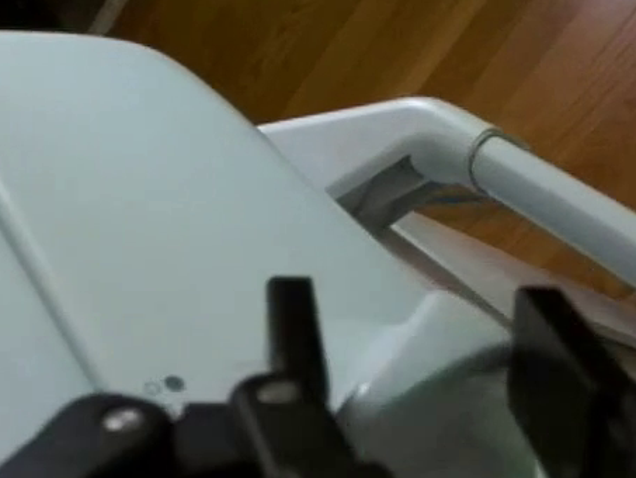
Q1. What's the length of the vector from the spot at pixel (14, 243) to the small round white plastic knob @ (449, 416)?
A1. 9.7 cm

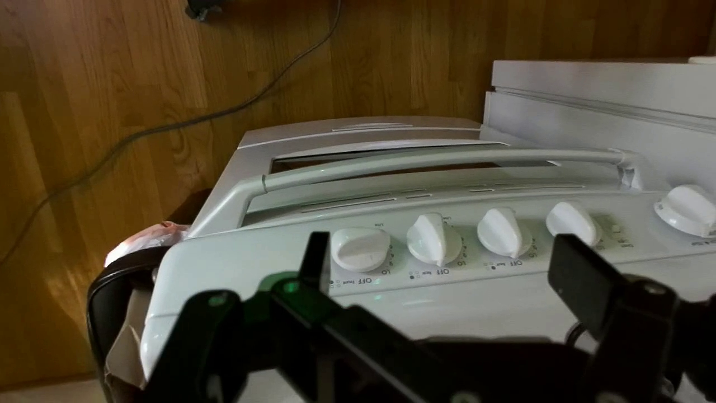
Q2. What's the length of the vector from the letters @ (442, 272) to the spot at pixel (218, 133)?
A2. 96.8 cm

